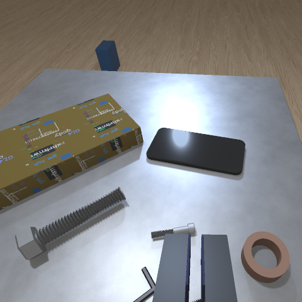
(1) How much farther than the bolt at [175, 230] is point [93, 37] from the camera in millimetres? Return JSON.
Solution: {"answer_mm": 2174}
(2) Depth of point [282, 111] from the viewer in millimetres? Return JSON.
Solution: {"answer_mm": 419}
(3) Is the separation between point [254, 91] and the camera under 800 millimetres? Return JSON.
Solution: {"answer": true}
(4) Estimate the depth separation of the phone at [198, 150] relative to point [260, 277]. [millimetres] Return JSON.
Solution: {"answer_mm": 142}
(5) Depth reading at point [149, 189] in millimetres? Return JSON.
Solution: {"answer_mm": 336}
